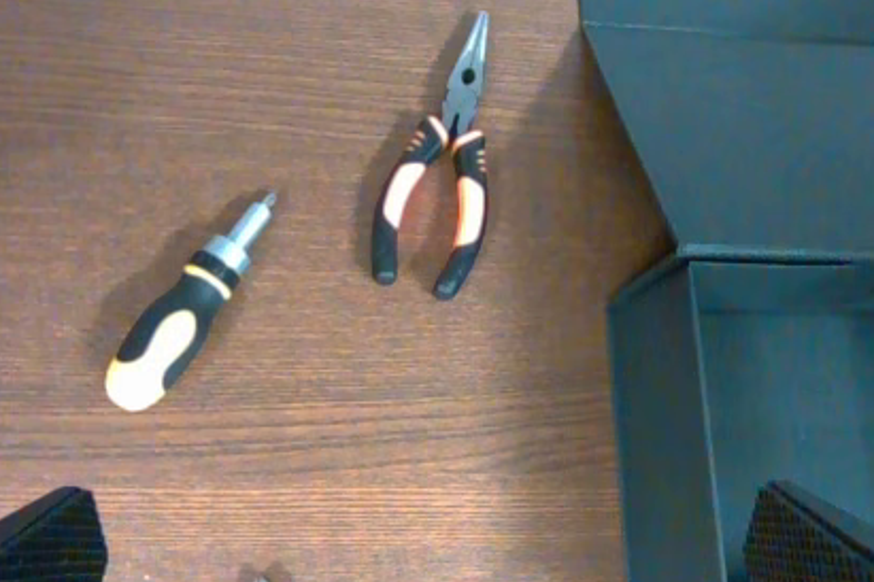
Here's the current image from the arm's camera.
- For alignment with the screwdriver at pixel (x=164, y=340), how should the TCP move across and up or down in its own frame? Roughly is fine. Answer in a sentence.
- It's 0.11 m left and 0.08 m down in the gripper's frame.
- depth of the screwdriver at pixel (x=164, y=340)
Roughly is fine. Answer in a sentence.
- It's roughly 0.29 m from the lens.
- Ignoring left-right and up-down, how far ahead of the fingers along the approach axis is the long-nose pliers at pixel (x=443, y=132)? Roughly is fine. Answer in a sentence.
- That'd be 0.28 m.
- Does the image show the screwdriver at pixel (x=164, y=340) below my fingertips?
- No.
